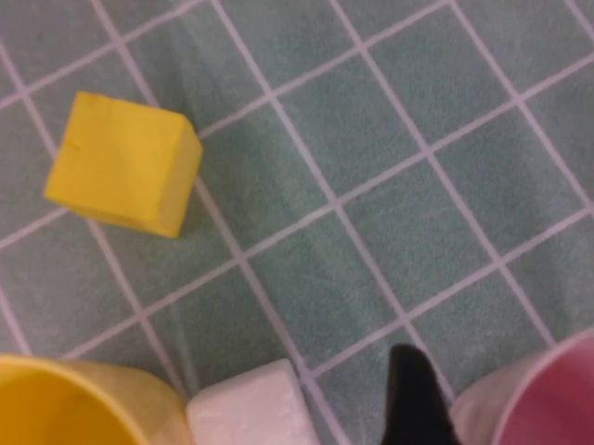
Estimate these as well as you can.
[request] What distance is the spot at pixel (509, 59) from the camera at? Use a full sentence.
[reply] The spot at pixel (509, 59) is at a depth of 22.9 cm.
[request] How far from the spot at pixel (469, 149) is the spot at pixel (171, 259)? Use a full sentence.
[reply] The straight-line distance between the spot at pixel (171, 259) and the spot at pixel (469, 149) is 12.4 cm.
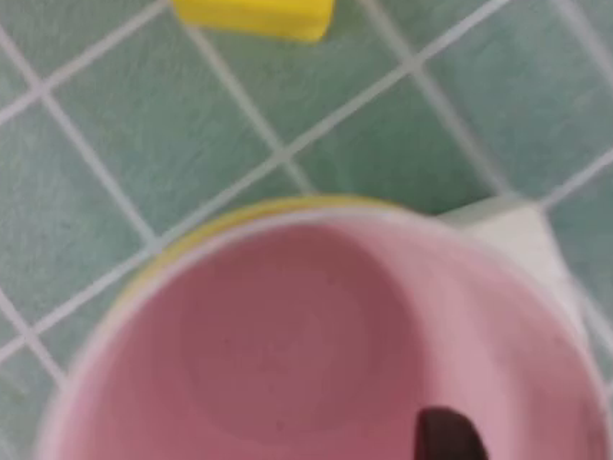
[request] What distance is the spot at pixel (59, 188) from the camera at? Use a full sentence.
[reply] The spot at pixel (59, 188) is at a depth of 22.3 cm.
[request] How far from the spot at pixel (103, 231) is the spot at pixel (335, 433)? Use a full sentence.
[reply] The straight-line distance between the spot at pixel (335, 433) and the spot at pixel (103, 231) is 7.9 cm.
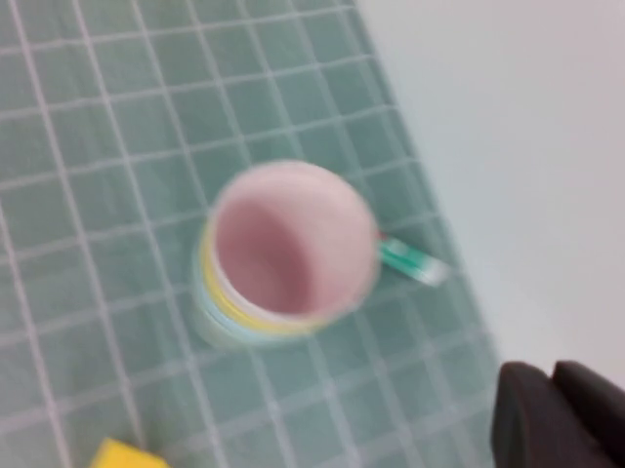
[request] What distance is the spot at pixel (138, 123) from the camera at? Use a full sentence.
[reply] The spot at pixel (138, 123) is at a depth of 42.3 cm.
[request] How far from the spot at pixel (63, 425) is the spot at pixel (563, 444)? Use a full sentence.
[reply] The straight-line distance between the spot at pixel (563, 444) and the spot at pixel (63, 425) is 32.6 cm.
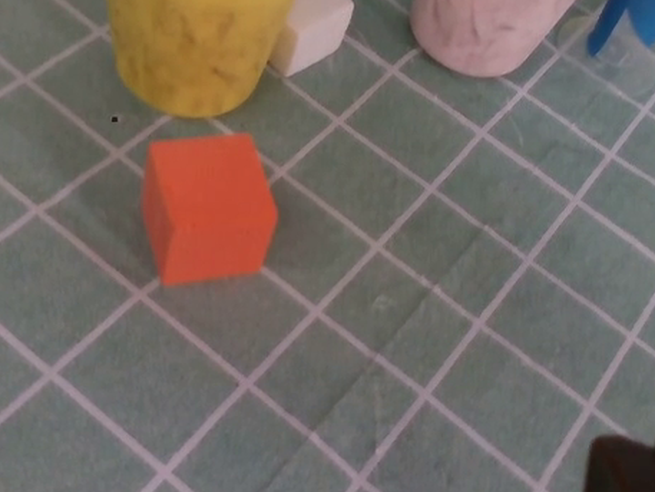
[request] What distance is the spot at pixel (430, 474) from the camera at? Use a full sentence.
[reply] The spot at pixel (430, 474) is at a depth of 29.1 cm.
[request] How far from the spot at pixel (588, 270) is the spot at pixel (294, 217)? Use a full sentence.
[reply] The straight-line distance between the spot at pixel (294, 217) and the spot at pixel (588, 270) is 12.4 cm.
